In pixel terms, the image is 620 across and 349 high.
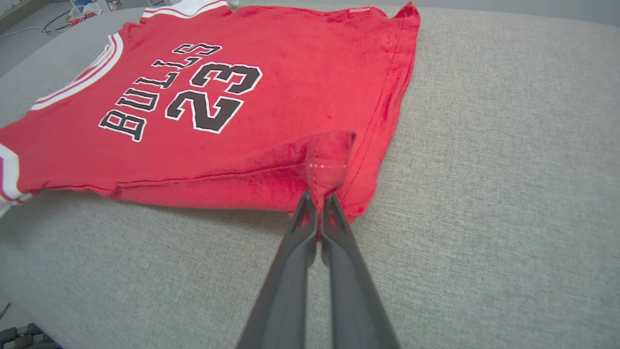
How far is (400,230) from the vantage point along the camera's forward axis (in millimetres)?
155

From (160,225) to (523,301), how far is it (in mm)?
247

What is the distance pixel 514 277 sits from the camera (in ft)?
0.44

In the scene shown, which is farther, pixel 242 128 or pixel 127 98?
pixel 127 98

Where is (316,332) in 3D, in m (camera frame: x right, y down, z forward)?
(0.005, 0.093, 0.136)

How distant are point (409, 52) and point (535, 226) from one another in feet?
0.59

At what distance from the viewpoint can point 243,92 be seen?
23.4 cm

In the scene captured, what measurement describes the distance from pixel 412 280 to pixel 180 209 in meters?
0.17

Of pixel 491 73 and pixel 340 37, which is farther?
pixel 340 37

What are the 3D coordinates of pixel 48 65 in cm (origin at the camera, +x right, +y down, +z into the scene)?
(-42.3, -17.5, 36.1)

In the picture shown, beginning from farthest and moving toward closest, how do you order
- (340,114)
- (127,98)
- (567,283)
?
(127,98) > (340,114) > (567,283)

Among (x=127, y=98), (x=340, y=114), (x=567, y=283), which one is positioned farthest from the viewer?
(x=127, y=98)

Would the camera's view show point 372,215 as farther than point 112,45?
No

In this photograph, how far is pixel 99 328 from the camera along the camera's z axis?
162 millimetres

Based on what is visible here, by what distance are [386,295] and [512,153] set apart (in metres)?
0.14

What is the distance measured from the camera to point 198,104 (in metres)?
0.23

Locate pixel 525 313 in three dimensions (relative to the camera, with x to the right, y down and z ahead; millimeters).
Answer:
(120, 78, 124)

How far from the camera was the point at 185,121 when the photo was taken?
0.22 m

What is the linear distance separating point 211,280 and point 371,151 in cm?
14.4

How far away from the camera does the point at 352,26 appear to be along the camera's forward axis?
10.43 inches

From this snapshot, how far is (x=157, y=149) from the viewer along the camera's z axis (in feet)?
0.69

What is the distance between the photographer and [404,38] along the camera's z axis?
240 mm

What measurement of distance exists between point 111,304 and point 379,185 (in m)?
0.21
